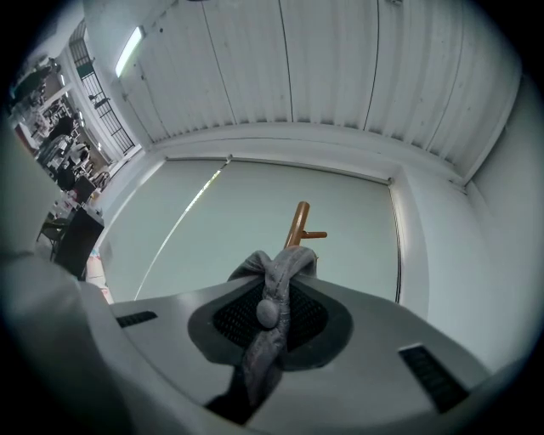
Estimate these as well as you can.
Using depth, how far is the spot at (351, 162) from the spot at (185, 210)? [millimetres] 1661 millimetres.
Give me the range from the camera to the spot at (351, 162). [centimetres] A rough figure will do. 104 centimetres.
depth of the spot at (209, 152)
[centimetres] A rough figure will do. 164 centimetres.
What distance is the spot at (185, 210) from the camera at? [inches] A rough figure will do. 45 inches.
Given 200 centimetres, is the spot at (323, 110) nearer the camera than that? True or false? True.
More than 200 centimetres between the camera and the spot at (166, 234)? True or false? False.
